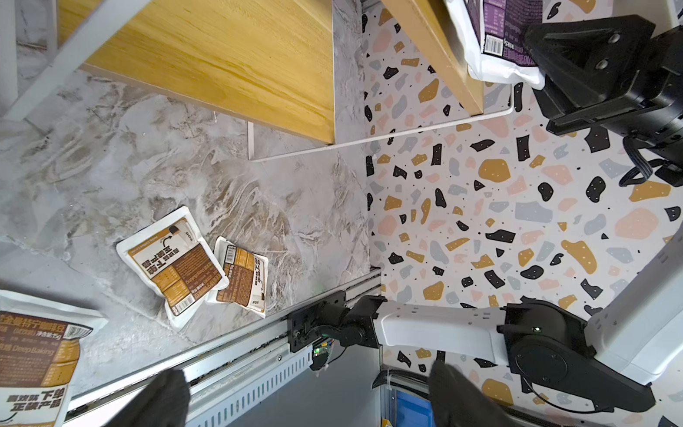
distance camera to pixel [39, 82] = 17.2 cm
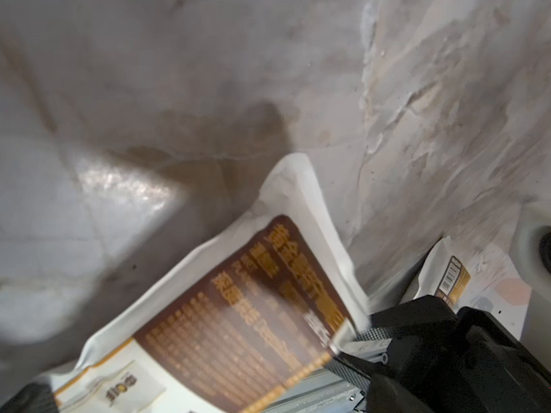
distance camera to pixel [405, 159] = 16.3 cm
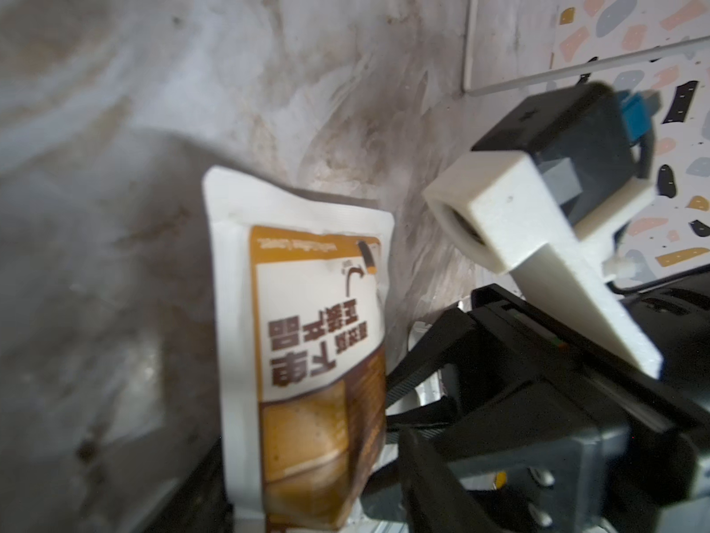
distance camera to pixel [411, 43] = 15.5 cm
